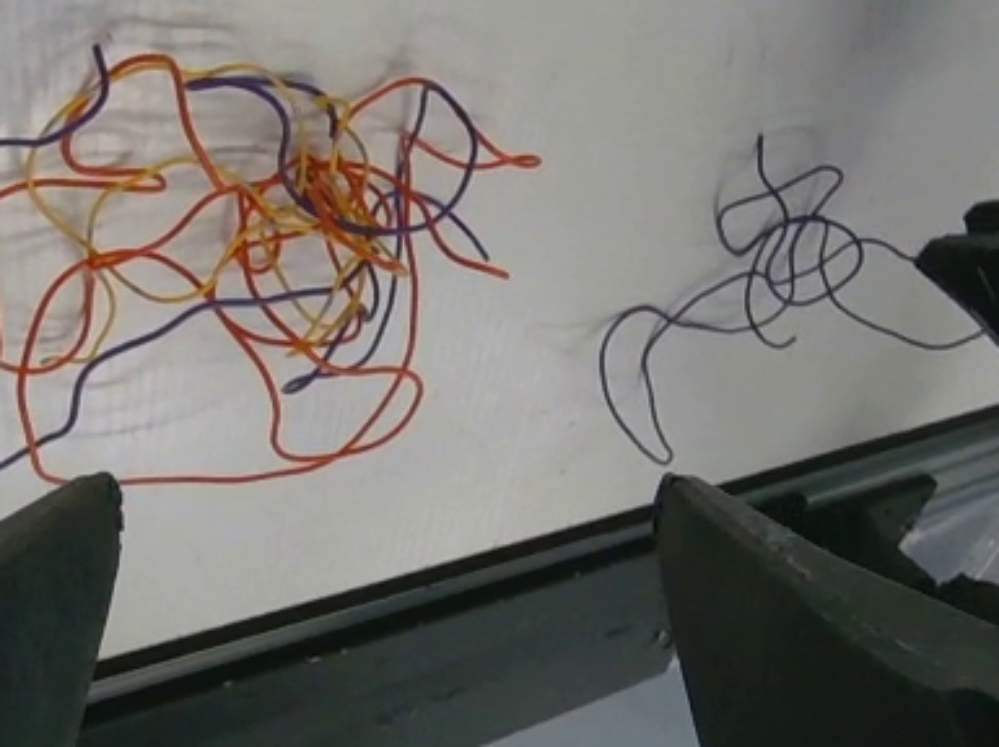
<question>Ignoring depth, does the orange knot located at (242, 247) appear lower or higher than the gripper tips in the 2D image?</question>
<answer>higher</answer>
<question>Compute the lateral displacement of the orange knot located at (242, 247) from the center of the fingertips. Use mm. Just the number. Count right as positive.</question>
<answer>-43</answer>
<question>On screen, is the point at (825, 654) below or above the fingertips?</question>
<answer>below</answer>
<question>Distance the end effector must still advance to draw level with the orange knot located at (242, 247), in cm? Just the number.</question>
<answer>13.7</answer>
